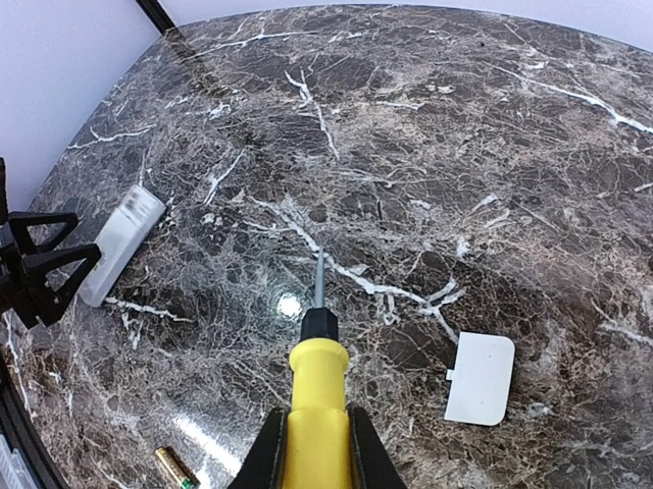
Does pixel (327,368) lie beyond 160 mm of the camera? no
distance camera pixel (551,423)
I need it in mm. Tell me briefly. Looks like 160 mm.
What distance is pixel (109,466) from the camera at (mm)? Tell me briefly. About 239 mm from the camera.
Distance of pixel (193,342) from the lens (mm)? Tell me briefly. Roughly 267 mm.
From the camera's point of view, is pixel (360,184) or pixel (91,119) farther away? Tell me briefly. pixel (91,119)
